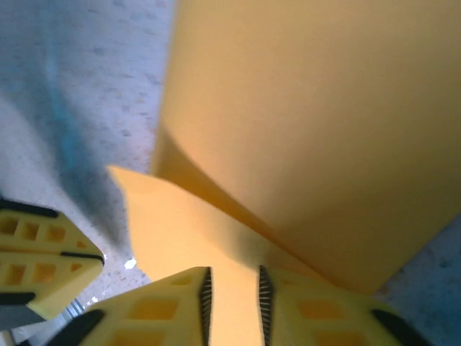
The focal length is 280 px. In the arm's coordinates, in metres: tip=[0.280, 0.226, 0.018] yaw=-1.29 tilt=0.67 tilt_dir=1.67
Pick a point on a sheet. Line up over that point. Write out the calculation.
Sheet: pixel (310, 107)
Where the gripper would land: (257, 261)
Error right in the picture: about 0.016 m
Error up in the picture: about 0.056 m
Picture right, in the arm's axes = (cos(yaw), sin(yaw)) = (cos(-1.29), sin(-1.29)) = (0.277, -0.961)
Picture up, in the arm's axes = (-sin(yaw), cos(yaw)) = (0.961, 0.277)
Move = error right * picture right + error up * picture up = 0.016 * (0.277, -0.961) + 0.056 * (0.961, 0.277) = (0.058, 0.000) m
Target = tip + move = (0.280, 0.226) + (0.058, 0.000) = (0.338, 0.226) m
Length of the move = sqrt(0.058^2 + 0.000^2) = 0.058 m
Lined up to begin with (within 0.02 m)? 0.058 >= 0.02, so no
